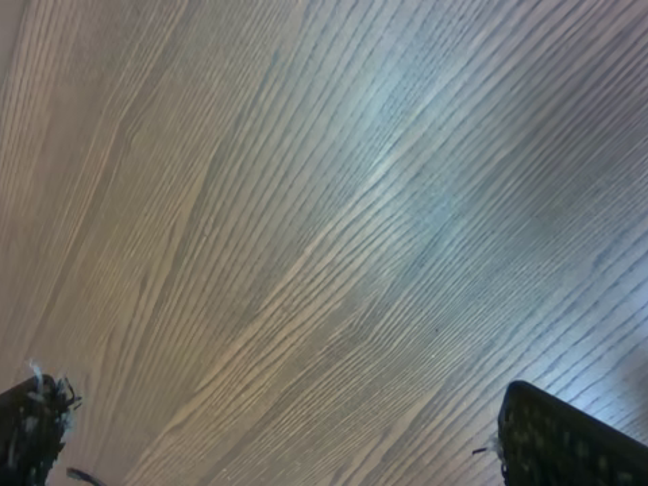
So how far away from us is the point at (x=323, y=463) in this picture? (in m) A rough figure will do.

0.45 m

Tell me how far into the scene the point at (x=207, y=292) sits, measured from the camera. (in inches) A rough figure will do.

17 in

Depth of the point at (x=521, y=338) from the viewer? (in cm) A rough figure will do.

36 cm

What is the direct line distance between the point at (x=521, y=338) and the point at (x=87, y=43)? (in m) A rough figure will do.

0.47 m

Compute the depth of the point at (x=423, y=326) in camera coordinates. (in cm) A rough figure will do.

38 cm

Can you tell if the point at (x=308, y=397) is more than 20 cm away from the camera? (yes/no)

yes

